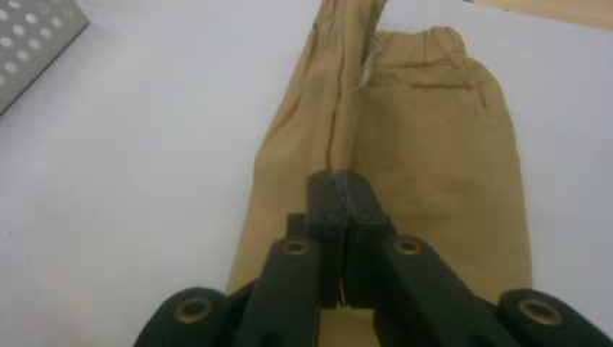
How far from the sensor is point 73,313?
211mm

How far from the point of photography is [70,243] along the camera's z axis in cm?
23.2

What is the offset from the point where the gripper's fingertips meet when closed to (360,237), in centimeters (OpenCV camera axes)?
(0.5, 0.9, -3.4)

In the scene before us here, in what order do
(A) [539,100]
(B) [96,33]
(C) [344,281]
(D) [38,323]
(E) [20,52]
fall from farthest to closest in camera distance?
(B) [96,33]
(E) [20,52]
(A) [539,100]
(D) [38,323]
(C) [344,281]

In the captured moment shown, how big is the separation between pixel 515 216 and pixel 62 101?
1.247 feet

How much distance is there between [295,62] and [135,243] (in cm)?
19.5

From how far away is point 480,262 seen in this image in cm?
18.7

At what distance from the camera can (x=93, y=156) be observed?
0.261 metres

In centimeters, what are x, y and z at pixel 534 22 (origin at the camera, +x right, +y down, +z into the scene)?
(19.8, -13.1, 27.0)

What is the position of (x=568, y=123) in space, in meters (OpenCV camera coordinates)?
(0.193, -0.037, 0.229)

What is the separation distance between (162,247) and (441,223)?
0.191 meters

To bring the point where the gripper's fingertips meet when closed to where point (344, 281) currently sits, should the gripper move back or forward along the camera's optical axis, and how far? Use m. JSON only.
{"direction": "back", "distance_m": 0.032}

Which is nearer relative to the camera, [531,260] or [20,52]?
[531,260]

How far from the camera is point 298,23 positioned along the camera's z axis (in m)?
0.298

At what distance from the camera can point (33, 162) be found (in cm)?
26.5

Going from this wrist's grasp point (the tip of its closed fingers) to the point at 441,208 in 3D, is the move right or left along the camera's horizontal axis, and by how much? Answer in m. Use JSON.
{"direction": "right", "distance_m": 0.079}

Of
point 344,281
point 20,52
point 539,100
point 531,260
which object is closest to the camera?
point 344,281

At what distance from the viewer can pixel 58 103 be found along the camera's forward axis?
289 millimetres

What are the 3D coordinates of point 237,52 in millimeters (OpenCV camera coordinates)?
(-63, -112, 291)

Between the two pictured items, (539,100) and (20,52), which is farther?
(20,52)

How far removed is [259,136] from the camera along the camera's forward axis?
252mm

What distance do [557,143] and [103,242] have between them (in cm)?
33.7

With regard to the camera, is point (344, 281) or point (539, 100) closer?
point (344, 281)

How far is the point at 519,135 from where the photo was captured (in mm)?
230

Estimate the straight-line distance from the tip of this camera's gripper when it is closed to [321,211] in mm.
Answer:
28

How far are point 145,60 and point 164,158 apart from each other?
11.4 centimetres

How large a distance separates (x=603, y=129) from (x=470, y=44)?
0.116 meters
